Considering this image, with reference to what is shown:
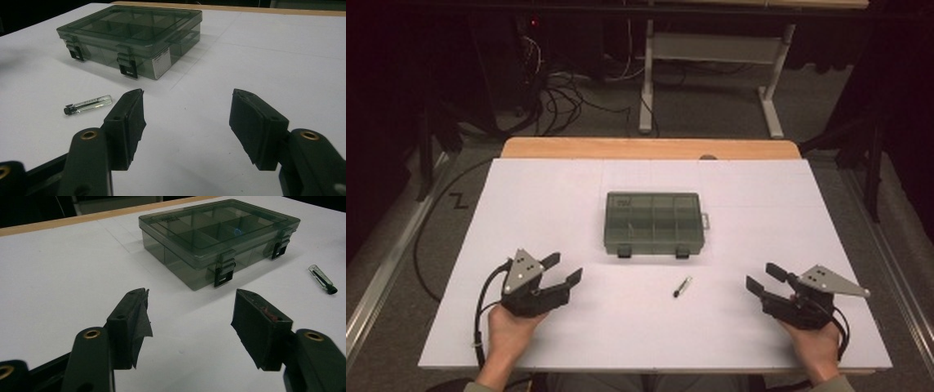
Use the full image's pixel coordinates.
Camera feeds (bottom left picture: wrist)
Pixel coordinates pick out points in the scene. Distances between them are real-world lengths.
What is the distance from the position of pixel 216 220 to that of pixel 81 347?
457mm

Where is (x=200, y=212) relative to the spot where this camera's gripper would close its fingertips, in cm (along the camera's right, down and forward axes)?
(5.5, -20.1, 30.6)

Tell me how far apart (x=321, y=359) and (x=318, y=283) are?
0.348 meters

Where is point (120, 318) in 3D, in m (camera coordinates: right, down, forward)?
(-0.022, 0.010, 0.073)

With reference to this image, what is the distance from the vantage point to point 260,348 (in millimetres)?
78

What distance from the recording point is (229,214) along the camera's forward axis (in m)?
0.453

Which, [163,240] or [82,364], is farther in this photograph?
[163,240]

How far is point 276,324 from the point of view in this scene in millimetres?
70

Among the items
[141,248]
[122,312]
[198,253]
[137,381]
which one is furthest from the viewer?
[141,248]

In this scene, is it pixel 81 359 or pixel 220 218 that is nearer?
pixel 81 359

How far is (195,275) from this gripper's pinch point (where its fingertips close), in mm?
171

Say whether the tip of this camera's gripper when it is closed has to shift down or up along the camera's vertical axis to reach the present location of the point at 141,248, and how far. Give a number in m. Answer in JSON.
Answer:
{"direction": "up", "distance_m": 0.112}

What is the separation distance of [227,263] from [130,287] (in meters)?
0.167

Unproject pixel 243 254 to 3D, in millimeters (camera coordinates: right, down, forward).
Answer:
(123, -70, 313)

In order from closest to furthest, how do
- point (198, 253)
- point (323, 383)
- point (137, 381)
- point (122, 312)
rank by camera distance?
point (323, 383) → point (122, 312) → point (137, 381) → point (198, 253)

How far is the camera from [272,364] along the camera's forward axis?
0.248ft

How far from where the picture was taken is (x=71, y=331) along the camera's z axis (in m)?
0.237

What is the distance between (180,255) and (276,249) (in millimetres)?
216

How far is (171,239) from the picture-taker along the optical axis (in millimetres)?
294

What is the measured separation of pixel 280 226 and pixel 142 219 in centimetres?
26.7

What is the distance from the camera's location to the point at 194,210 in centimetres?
41.1

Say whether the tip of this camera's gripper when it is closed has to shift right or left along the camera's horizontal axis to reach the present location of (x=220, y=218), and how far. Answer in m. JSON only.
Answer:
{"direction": "right", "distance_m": 0.111}

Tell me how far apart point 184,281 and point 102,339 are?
0.256 metres

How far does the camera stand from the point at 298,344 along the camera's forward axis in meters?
0.064

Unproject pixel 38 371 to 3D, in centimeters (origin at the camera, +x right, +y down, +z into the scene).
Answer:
(-4.6, 2.7, 6.0)

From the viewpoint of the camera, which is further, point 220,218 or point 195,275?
point 220,218

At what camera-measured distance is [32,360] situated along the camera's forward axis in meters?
0.205
